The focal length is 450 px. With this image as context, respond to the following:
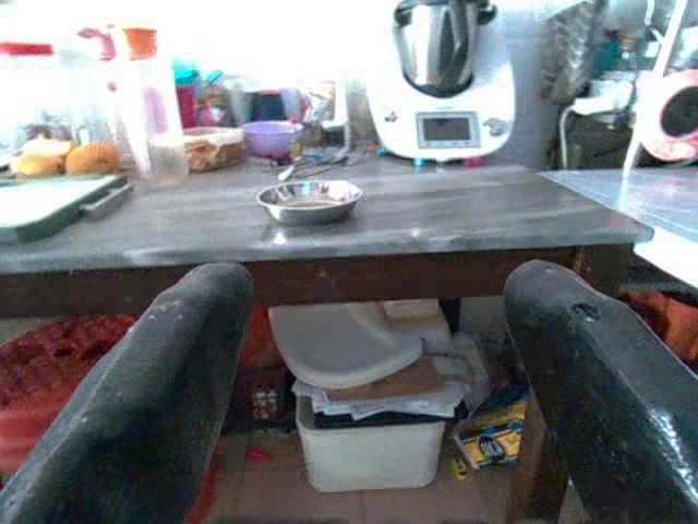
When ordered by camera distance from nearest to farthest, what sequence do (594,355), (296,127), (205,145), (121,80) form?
(594,355) → (121,80) → (205,145) → (296,127)

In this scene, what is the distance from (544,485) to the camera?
2.394 feet

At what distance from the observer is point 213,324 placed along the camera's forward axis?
0.249 ft

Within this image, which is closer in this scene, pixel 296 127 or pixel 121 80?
pixel 121 80

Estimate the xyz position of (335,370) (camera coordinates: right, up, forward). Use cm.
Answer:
(-3.5, -23.5, 94.8)

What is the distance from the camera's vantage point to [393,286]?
0.557 metres

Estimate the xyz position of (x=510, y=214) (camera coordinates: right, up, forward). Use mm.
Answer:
(207, 60, 575)

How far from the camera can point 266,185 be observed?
2.475 ft

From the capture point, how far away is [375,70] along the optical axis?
0.901 metres

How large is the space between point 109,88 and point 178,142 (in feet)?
0.615

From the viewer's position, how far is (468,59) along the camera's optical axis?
2.831 feet

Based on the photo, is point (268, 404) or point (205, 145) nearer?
point (205, 145)

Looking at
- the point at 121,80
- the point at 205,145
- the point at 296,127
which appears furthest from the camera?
the point at 296,127

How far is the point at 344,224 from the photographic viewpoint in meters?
0.552

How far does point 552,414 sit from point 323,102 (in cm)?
104.8

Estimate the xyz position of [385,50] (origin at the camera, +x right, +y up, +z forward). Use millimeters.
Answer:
(70, 435, 915)

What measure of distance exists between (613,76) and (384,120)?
0.494 m

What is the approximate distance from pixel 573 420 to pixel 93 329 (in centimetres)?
89.6

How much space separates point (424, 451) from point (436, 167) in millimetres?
601

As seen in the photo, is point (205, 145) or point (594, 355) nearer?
point (594, 355)

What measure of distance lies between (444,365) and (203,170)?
66.3 centimetres

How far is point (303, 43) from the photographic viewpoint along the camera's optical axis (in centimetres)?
105.3

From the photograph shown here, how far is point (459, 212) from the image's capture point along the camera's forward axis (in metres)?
0.587
